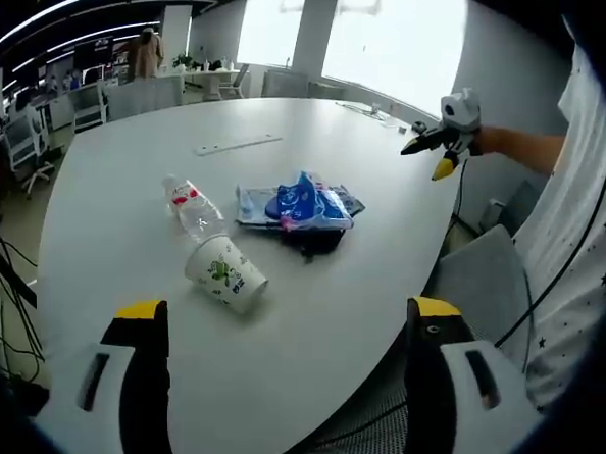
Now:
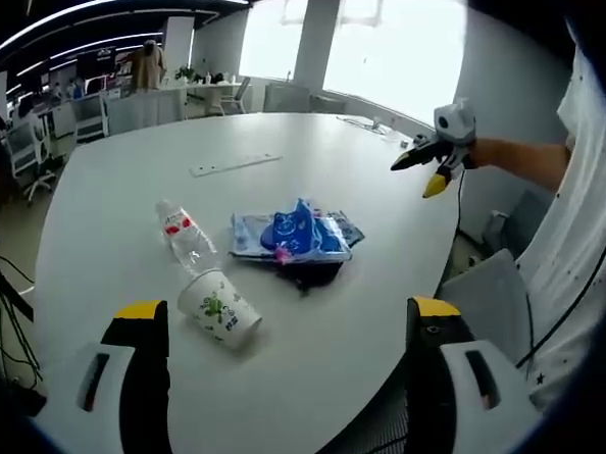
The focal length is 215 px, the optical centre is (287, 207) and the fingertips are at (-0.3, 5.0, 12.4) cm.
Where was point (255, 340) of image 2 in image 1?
[261, 304]
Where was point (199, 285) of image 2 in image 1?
[206, 249]
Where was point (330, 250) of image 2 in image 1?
[332, 217]
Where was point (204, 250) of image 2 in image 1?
[211, 218]
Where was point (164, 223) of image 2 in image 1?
[172, 195]
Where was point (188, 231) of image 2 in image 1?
[195, 200]
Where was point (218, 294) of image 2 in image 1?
[225, 257]
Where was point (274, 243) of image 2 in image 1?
[279, 212]
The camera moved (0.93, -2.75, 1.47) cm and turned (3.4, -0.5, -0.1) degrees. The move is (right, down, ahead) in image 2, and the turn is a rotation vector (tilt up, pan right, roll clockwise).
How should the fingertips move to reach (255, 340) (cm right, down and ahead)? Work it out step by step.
In image 1: (261, 304)
Lens distortion: too large to triangulate
Depth ≈ 22.7 cm
Right of the camera ≈ -3.9 cm
Down from the camera ≈ 16.4 cm
From the fingertips = (right, down, depth) − fingertips = (-3.9, 16.4, 22.7) − (-0.3, 5.0, 12.4) = (-3.6, 11.4, 10.3) cm
If I closed now, would that point be between the fingertips? no
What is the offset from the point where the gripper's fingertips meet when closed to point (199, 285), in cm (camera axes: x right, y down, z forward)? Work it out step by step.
In image 1: (206, 249)
Lens distortion: too large to triangulate
Depth ≈ 21.1 cm
Right of the camera ≈ -9.7 cm
Down from the camera ≈ 8.5 cm
From the fingertips = (right, down, depth) − fingertips = (-9.7, 8.5, 21.1) − (-0.3, 5.0, 12.4) = (-9.4, 3.5, 8.7) cm
If I closed now, would that point be between the fingertips? no
